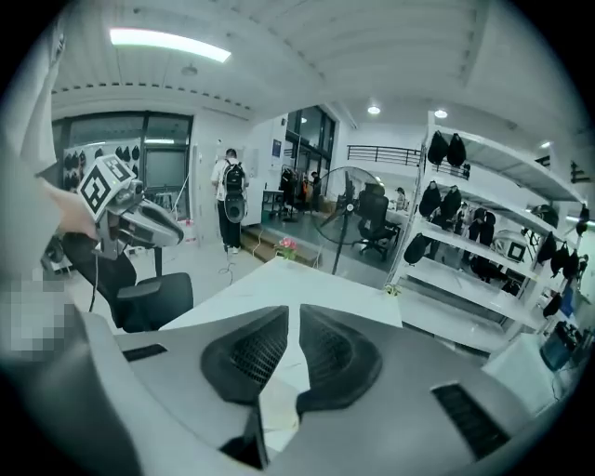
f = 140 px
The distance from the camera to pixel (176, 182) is 82.6 inches.
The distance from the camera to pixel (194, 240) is 86.0 inches.
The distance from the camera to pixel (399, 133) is 144.5 inches.
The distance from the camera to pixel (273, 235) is 104.8 inches.
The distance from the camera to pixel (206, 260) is 75.7 inches.
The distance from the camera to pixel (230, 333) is 2.6 inches.
